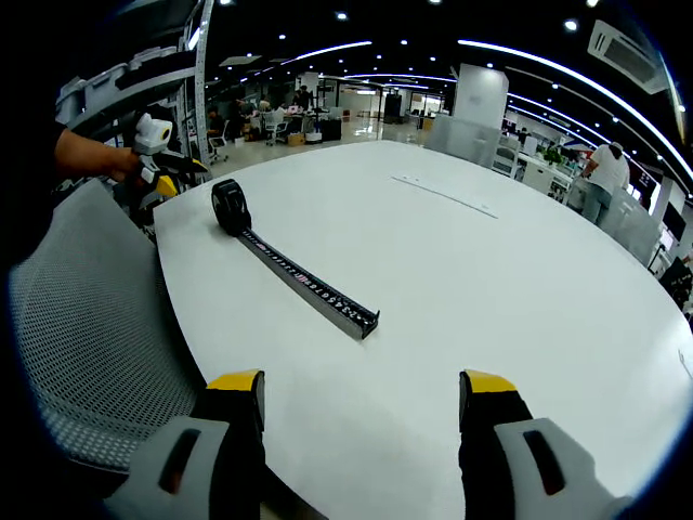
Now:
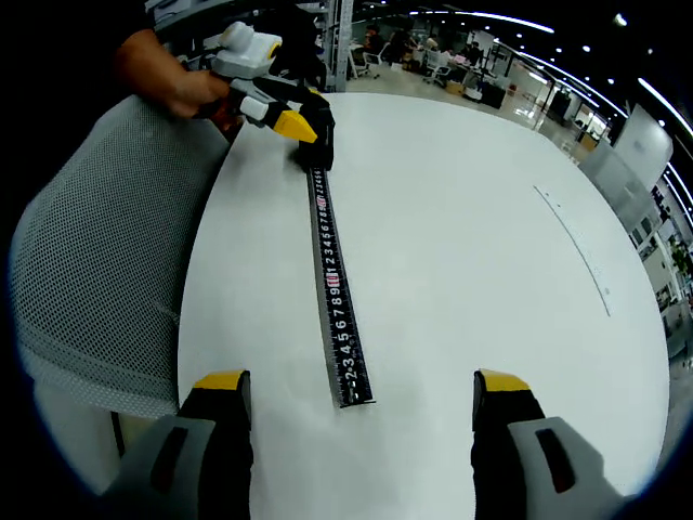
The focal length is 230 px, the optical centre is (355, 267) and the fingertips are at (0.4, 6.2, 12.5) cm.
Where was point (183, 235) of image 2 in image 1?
[154, 306]
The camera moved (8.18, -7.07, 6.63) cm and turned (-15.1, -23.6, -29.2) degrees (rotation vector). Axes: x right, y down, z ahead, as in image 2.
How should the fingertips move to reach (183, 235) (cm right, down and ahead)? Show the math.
Match in image 1: (154, 306)
Lens distortion: too large to triangulate
Estimated depth ≈ 22.8 cm
Right of the camera ≈ -21.6 cm
Down from the camera ≈ -4.0 cm
From the fingertips = (right, down, depth) - fingertips = (-21.6, -4.0, 22.8) - (0.4, 6.2, 12.5) = (-22.0, -10.2, 10.3) cm
Between the fingers? no
